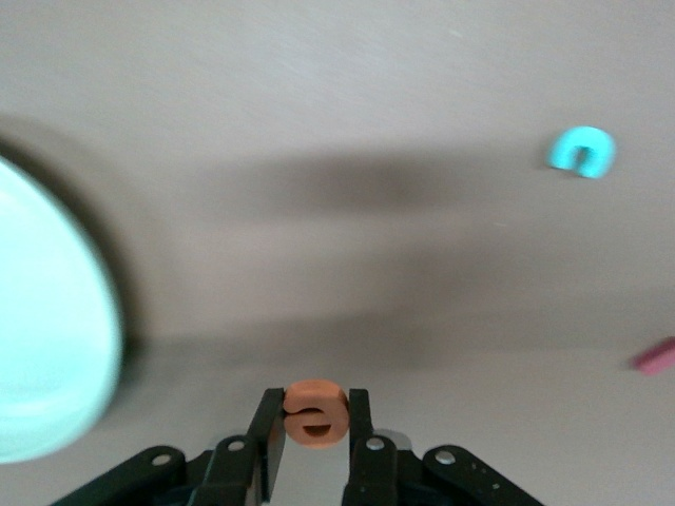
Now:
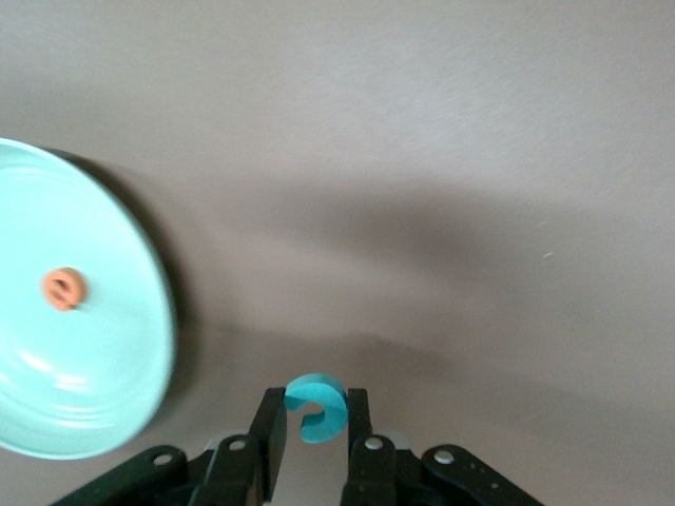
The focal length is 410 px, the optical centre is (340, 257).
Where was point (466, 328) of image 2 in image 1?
[407, 149]
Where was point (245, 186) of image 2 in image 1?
[121, 83]
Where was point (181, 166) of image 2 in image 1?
[45, 87]
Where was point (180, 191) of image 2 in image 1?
[56, 117]
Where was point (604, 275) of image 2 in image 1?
[524, 32]
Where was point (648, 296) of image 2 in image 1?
[576, 38]
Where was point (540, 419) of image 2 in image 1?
[515, 218]
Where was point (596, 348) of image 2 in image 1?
[543, 118]
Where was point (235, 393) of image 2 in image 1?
[204, 318]
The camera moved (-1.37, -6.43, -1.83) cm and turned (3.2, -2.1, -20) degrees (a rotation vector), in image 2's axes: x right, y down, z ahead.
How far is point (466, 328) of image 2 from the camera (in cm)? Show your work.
In image 1: (407, 149)
Lens distortion: small
Without the rotation = (407, 149) rotated by (-3.2, 2.1, 20) degrees = (450, 204)
Disparity in y = 204 - 328 = -124 px
Pixels from centre = 204 - 257 = -53 px
Depth = (focal length * move down - pixels from centre * move ahead) / disparity = (410 * (-6.43) - (-53) * (-1.83)) / (-124) = (-2636.3 - 96.99) / (-124) = -2733.29 / (-124) = 22.0 cm
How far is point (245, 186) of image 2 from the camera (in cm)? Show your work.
In image 1: (121, 83)
Lens distortion: small
Without the rotation = (121, 83) rotated by (-3.2, 2.1, 20) degrees = (210, 53)
Disparity in y = 53 - 186 = -133 px
Pixels from centre = 53 - 257 = -204 px
Depth = (focal length * move down - pixels from centre * move ahead) / disparity = (410 * (-6.43) - (-204) * (-1.83)) / (-133) = (-2636.3 - 373.32) / (-133) = -3009.62 / (-133) = 22.6 cm
